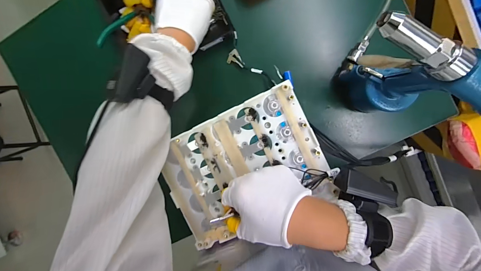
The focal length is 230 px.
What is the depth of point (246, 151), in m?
0.342
